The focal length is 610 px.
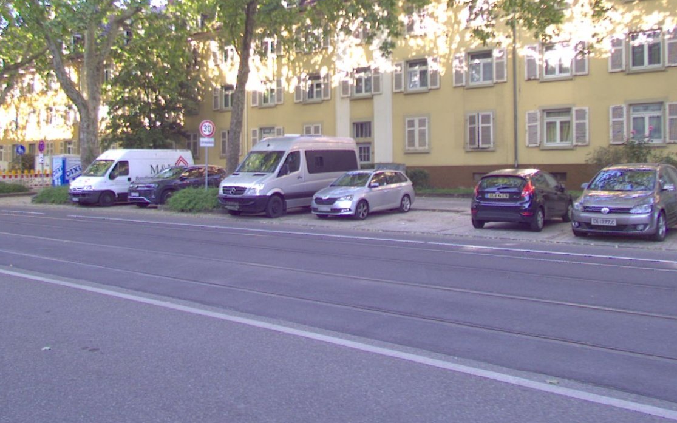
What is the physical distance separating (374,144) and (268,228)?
17.1 meters

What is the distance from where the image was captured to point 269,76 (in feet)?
119

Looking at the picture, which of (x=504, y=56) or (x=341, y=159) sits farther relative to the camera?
(x=504, y=56)

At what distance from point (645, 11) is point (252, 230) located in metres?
19.1

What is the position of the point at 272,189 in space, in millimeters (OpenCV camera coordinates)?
(-2047, -654, 18659)

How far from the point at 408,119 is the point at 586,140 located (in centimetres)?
857

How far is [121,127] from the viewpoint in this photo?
122 ft

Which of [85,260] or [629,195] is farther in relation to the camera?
[629,195]

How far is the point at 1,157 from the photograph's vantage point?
5592 cm

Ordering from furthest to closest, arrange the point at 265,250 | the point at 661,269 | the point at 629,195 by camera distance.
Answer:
1. the point at 629,195
2. the point at 265,250
3. the point at 661,269

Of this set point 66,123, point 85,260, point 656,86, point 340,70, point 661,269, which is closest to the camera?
point 661,269

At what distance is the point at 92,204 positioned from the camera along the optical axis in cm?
2418

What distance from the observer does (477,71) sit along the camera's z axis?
28991 millimetres

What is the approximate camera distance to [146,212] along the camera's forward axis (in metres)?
22.5

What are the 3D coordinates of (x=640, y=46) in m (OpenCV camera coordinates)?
(12.38, -6.61, 25.02)

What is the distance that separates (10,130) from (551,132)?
48422mm

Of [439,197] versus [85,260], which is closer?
[85,260]

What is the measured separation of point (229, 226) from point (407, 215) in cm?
615

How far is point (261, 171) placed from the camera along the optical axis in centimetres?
1902

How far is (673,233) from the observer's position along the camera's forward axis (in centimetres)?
1416

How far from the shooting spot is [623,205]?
12.7m

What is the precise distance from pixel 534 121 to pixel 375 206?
12147mm

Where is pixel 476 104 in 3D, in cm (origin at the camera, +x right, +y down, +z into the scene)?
(653, -495, 2879)
